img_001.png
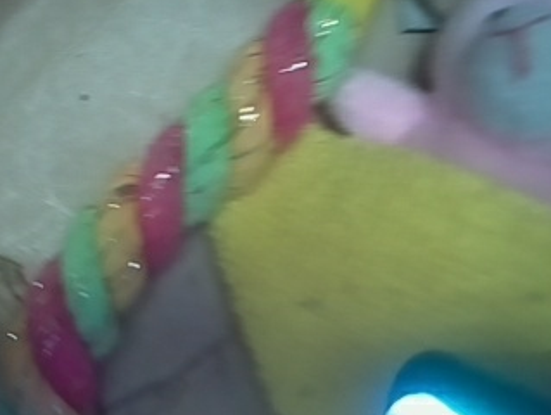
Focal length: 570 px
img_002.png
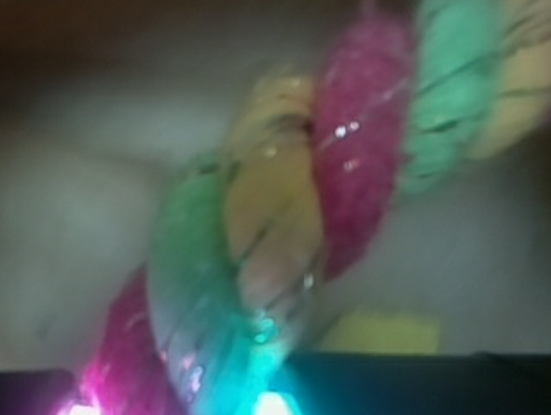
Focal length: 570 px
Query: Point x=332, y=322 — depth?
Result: Around 136 millimetres
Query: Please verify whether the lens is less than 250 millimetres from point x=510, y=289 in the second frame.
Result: Yes
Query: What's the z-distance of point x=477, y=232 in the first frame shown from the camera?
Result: Around 87 millimetres
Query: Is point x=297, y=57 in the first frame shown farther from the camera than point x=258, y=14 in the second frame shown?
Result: No
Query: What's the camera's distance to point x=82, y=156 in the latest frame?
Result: Around 131 millimetres
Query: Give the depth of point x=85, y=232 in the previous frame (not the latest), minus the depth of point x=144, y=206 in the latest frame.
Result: -39 millimetres
